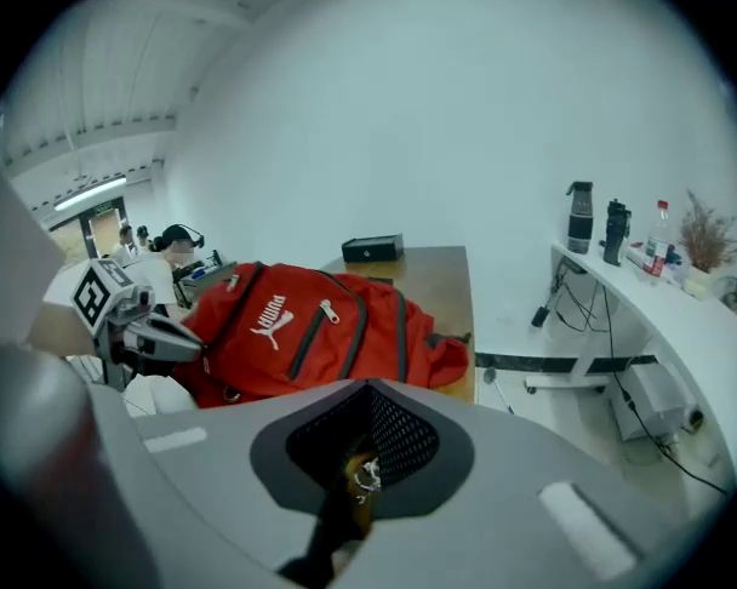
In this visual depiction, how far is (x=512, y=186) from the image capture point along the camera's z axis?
0.551 meters

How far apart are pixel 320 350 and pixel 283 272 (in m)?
0.166

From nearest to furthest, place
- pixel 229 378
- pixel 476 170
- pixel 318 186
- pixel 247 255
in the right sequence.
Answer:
pixel 229 378 → pixel 476 170 → pixel 318 186 → pixel 247 255

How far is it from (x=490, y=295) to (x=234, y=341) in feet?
3.129

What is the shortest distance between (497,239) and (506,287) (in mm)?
231

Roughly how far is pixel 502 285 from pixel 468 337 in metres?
0.665

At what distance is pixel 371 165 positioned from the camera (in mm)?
746

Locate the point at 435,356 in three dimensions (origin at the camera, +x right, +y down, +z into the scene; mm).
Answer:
(80, 74, 204)

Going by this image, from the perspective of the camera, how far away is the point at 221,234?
1.548 m

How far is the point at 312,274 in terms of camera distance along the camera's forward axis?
0.323m

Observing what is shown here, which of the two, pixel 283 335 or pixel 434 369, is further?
pixel 283 335

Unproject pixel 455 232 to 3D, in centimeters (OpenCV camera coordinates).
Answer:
(37.8, -27.3, 73.5)

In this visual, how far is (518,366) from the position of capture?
0.866 m

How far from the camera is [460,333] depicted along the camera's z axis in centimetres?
28.7

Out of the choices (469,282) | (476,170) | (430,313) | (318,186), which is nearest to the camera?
(430,313)

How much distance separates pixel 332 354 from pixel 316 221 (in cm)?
94.0

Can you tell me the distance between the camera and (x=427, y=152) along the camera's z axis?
62.9cm

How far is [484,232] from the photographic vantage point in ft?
2.234

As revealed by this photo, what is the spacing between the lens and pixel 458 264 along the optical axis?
1.848 ft

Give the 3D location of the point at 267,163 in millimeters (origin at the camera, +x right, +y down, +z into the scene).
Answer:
(-659, -858, 955)

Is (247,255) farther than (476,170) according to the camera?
Yes

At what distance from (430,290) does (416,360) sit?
0.901 ft
